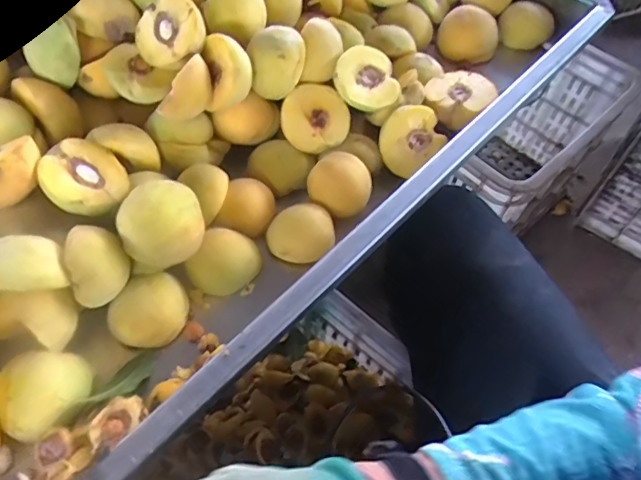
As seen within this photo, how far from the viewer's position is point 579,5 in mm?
615

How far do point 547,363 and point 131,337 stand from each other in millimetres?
340

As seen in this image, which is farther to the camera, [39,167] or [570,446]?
[39,167]

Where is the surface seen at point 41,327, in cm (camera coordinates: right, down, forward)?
(-20.4, 6.4, 36.5)

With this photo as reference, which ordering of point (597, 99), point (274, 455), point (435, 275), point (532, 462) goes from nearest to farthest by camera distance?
point (532, 462)
point (435, 275)
point (274, 455)
point (597, 99)

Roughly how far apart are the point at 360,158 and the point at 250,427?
32.7 cm

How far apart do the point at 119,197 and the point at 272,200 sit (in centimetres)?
13.4

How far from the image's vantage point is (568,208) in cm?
99.6

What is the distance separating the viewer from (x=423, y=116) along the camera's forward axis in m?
0.49

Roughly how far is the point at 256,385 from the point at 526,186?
43.3 cm

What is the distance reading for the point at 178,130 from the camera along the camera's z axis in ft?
1.49

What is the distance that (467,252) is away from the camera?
1.487ft

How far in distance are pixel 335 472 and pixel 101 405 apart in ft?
0.70

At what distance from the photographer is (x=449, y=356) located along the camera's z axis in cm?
46.9

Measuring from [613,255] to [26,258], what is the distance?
948mm

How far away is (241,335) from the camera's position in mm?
363

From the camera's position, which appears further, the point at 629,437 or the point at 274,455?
the point at 274,455

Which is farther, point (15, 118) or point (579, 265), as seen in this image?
point (579, 265)

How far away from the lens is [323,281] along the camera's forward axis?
0.38 m

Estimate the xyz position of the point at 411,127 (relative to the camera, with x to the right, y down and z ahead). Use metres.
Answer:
(0.090, -0.112, 0.493)

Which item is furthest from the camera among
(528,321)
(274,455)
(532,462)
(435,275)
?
(274,455)

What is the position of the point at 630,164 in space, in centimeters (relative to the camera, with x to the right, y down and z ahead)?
(49.4, -12.0, 79.3)

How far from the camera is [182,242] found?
404 millimetres
